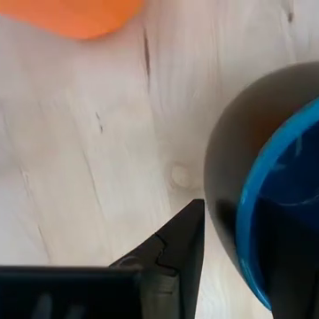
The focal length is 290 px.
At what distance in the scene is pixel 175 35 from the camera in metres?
0.174

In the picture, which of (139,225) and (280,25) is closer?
(280,25)

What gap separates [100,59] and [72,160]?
6.8 centimetres

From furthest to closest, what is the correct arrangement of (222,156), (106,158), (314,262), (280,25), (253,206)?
(106,158) → (280,25) → (222,156) → (253,206) → (314,262)

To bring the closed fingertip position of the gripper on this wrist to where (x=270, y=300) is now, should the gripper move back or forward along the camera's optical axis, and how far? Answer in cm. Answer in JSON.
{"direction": "back", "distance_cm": 2.5}

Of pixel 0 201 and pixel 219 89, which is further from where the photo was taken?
pixel 0 201

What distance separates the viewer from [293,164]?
165 mm

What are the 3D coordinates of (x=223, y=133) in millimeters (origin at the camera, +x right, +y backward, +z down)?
(26, -116, -11)

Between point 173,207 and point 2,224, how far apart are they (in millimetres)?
123

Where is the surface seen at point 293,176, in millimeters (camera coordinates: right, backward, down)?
(82, -166, 10)

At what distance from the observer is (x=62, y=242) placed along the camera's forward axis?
21.8 cm

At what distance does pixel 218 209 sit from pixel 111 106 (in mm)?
115

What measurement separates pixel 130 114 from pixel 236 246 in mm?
125

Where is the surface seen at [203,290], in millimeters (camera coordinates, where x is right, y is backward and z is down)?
(33, -212, 99)

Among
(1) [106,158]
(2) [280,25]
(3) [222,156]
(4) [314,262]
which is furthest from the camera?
(1) [106,158]

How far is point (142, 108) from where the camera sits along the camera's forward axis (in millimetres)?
187

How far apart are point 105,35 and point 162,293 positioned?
0.169 meters

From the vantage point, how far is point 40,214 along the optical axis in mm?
215

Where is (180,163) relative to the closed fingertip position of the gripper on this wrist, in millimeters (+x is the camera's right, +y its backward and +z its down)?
(-13, -85, -17)

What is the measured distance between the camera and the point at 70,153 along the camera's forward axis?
0.660 feet

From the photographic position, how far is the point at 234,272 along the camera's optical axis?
0.673ft

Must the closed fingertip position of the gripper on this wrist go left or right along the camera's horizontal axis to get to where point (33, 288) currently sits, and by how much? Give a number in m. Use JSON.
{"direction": "left", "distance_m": 0.042}

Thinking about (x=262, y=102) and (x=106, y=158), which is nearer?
(x=262, y=102)

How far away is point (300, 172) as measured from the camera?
0.165 m

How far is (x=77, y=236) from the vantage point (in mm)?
215

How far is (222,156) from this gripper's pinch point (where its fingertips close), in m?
0.022

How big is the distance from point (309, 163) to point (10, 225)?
209 mm
